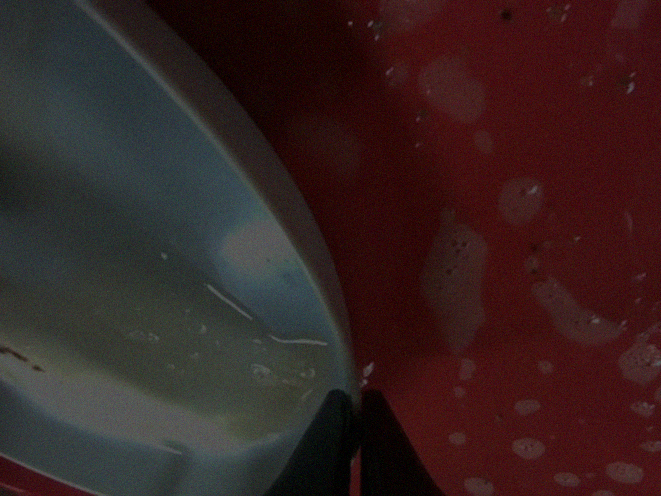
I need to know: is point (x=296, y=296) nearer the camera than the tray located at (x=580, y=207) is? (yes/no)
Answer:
No
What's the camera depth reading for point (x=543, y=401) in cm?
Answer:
9.7 cm
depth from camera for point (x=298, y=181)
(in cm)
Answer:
8.2 cm
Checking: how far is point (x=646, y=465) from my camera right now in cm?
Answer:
9.9 cm
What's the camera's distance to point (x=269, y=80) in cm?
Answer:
7.2 cm
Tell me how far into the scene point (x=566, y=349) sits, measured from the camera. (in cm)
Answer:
8.6 cm
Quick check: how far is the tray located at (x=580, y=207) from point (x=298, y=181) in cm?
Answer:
4.8 cm
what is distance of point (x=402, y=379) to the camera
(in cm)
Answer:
10.7 cm
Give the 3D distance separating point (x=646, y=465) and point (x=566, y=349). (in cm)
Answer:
4.2 cm
